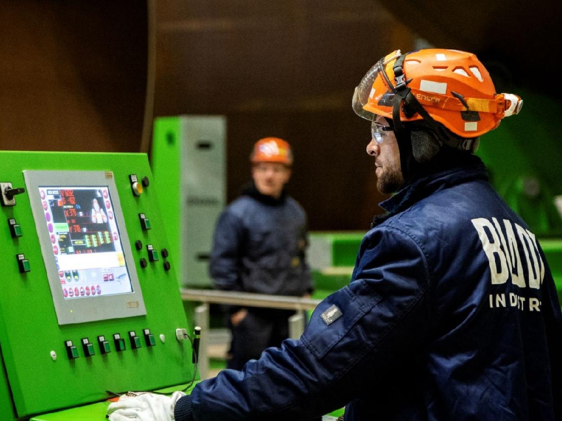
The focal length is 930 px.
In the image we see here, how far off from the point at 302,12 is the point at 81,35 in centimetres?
230

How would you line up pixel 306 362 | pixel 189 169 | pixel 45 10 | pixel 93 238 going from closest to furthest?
pixel 306 362 < pixel 93 238 < pixel 189 169 < pixel 45 10

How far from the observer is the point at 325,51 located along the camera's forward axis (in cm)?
861

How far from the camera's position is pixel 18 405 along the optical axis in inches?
87.5

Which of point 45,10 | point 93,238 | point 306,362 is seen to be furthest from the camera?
point 45,10

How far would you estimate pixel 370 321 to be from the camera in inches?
73.1

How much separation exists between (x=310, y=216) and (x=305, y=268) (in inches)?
97.3

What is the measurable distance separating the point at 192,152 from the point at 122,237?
491 centimetres

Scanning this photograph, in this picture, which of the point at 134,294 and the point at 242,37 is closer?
the point at 134,294

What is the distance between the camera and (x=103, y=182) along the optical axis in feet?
8.64

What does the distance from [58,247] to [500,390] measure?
3.91 ft

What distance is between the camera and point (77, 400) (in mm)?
2362

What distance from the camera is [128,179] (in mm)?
2734

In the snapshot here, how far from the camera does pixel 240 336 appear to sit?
235 inches

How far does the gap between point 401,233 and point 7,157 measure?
110 centimetres

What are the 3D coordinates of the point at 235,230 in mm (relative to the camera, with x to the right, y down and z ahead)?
(-303, 134, 6081)

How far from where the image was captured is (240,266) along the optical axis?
623 centimetres

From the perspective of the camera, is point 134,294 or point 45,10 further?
point 45,10

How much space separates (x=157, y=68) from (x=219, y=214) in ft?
6.50

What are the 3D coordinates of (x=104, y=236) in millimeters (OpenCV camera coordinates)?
(-494, 73, 2573)

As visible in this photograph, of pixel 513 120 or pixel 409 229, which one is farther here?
pixel 513 120

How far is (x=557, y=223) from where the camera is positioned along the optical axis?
8827 millimetres

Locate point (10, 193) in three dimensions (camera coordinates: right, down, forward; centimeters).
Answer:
(-69, -4, 232)
